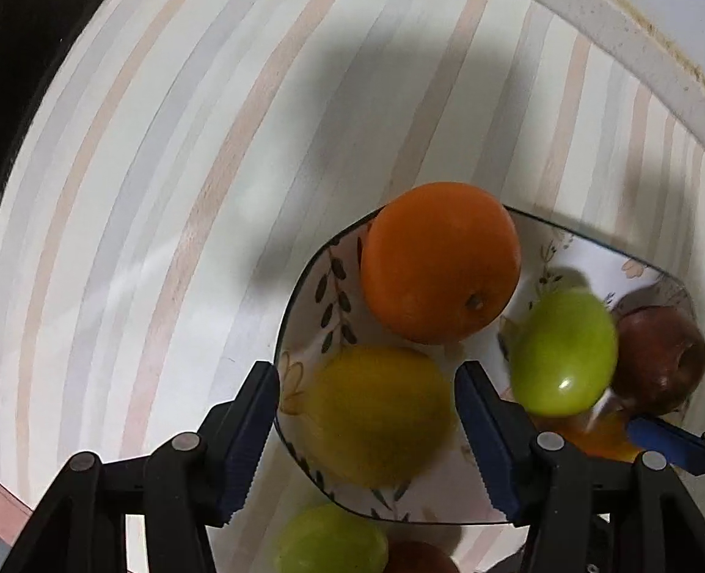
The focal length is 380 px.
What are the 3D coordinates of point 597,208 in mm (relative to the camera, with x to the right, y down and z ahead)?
(147, -46, 188)

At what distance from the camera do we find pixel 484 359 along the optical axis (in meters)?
0.178

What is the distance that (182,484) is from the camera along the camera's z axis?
0.060m

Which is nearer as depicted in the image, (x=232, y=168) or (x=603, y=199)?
(x=232, y=168)

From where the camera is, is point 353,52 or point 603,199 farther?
point 603,199

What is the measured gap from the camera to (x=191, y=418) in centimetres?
17.1

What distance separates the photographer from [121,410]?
167 millimetres

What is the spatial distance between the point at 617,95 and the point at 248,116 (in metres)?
0.241

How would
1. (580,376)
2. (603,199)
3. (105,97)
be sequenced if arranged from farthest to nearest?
(603,199)
(105,97)
(580,376)

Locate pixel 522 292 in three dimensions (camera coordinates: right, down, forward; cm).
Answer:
(8.5, 0.4, 17.6)

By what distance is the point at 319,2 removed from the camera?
16.4 cm

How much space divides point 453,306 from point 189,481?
0.094 m

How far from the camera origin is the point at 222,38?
16.0cm

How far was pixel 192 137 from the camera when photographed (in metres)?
0.163

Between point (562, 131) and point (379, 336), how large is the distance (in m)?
0.160

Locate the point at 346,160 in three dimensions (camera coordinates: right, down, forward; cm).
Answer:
(-0.3, -6.0, 17.2)

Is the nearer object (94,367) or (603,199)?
(94,367)

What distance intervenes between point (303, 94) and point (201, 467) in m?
0.165

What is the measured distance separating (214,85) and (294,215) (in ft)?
0.271

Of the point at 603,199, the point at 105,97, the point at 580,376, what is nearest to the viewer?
the point at 580,376

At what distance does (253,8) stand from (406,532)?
31.3 cm

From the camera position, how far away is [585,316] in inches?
5.34

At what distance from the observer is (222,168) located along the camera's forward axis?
166 mm
